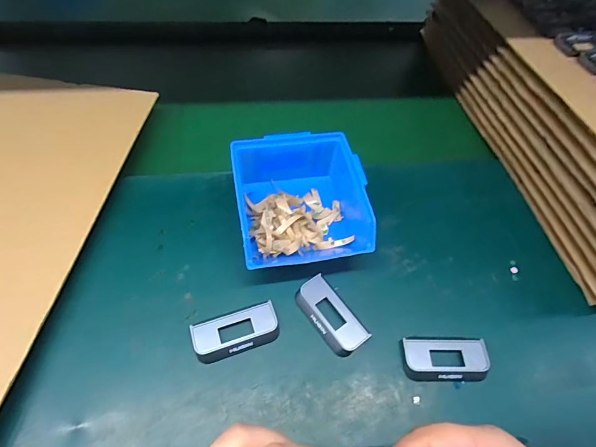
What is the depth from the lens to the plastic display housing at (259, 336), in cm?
32.0
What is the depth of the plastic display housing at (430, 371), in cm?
32.1
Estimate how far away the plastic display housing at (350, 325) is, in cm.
33.4
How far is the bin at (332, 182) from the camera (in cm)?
36.8
